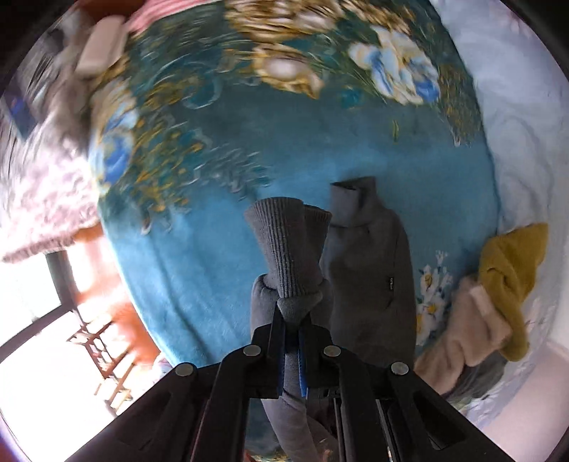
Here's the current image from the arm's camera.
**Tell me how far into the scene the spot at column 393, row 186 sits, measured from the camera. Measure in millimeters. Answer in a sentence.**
The depth is 299 millimetres.

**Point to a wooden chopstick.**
I can't find the wooden chopstick in this picture.

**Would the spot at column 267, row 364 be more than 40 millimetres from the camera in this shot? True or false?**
True

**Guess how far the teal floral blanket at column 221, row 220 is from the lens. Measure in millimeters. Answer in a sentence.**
The depth is 290 millimetres.

